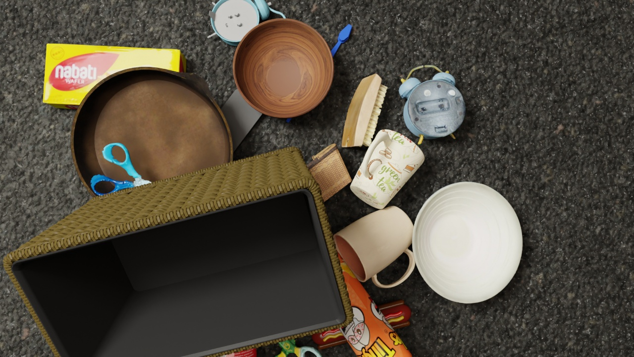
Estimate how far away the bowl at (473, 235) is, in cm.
68.8
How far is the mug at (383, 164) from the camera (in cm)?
66.1
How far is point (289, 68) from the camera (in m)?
0.66
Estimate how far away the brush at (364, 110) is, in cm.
70.7
